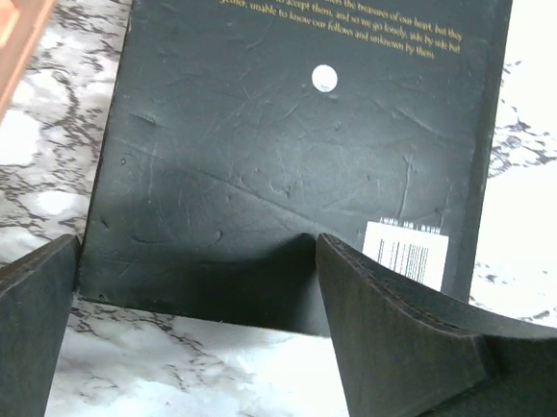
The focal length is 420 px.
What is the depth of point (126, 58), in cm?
14.0
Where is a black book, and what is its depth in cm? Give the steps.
Pixel: (299, 128)
Opposite edges: (112, 101), (488, 156)
Size in the image = sqrt((488 - 112)**2 + (156 - 101)**2) = 380 px
Physical size ~ 14.4 cm
Depth = focal length * physical size / size in the image = 420 * 14.4 / 380 = 15.9 cm
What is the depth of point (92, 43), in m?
0.159
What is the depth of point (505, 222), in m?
0.187
